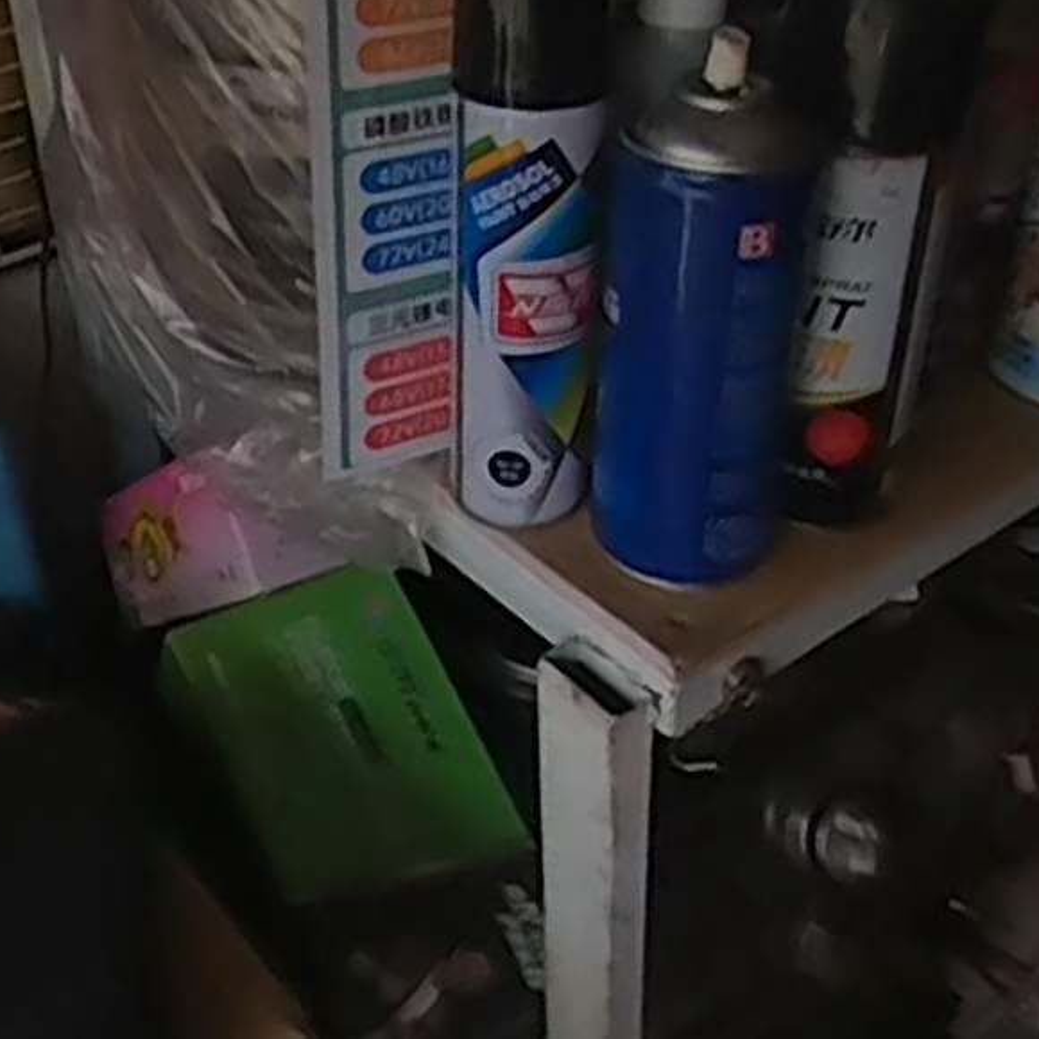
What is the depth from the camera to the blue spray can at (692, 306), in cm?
46.2
